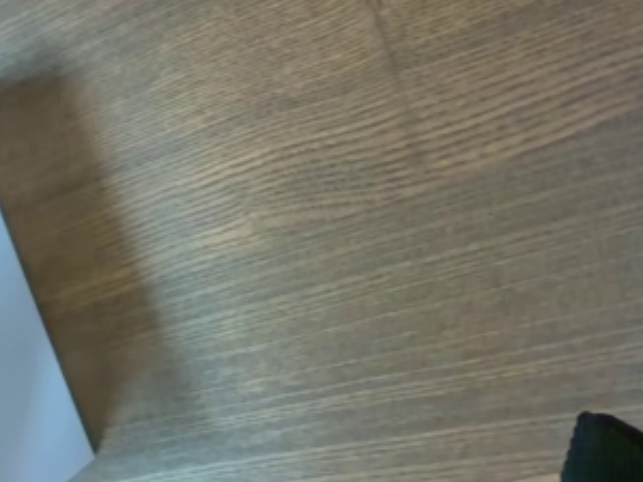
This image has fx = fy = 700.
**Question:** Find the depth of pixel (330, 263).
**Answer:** 29.5 cm.

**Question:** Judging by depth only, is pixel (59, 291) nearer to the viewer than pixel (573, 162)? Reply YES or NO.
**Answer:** NO.

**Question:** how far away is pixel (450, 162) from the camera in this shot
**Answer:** 28.1 cm.

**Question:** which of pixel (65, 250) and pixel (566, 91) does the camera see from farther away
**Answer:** Pixel (65, 250).

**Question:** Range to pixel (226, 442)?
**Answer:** 31.3 cm.

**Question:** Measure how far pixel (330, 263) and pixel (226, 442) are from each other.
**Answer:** 9.3 cm.

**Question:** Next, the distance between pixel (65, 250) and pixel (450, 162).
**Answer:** 17.7 cm.

